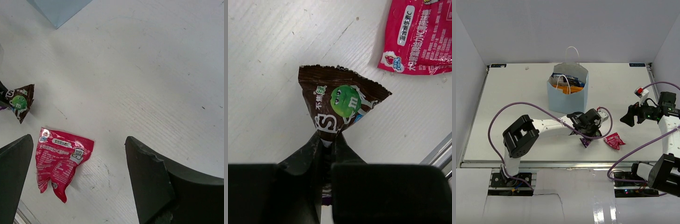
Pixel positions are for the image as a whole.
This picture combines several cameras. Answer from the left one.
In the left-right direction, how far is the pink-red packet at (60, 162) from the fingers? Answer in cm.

3.3 left

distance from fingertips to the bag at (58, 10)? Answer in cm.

24.5

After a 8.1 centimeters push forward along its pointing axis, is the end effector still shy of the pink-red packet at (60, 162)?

no

